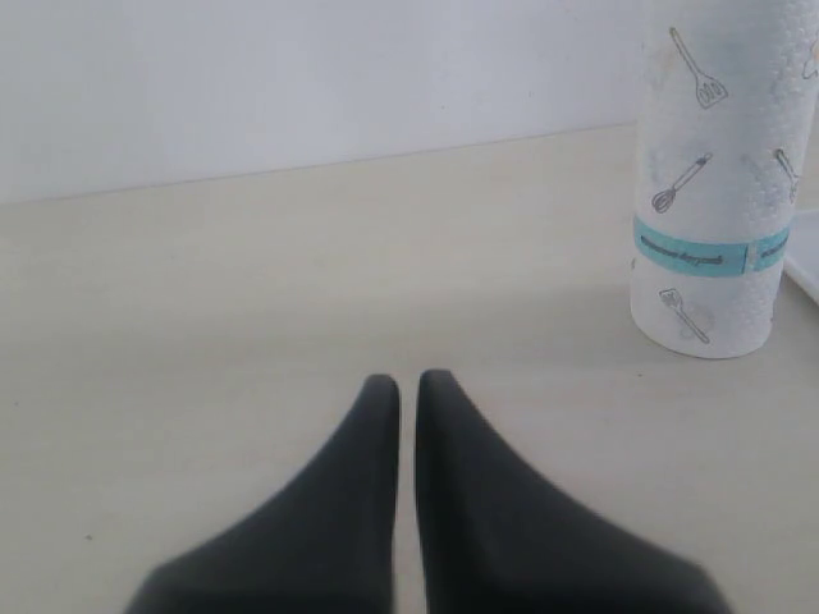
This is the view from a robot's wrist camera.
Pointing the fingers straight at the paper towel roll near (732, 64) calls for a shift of fourteen centimetres right and six centimetres up.
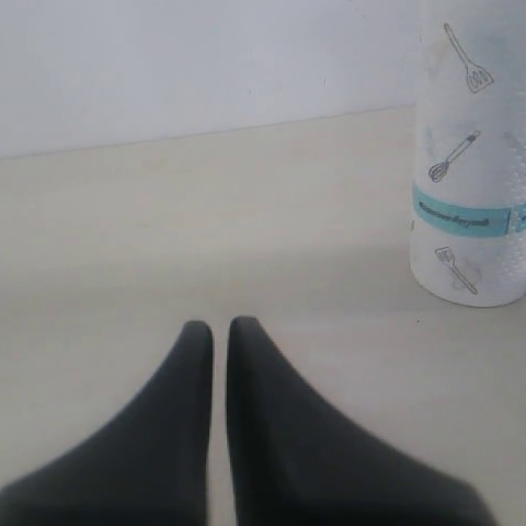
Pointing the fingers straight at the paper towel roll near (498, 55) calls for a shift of fourteen centimetres right and six centimetres up.
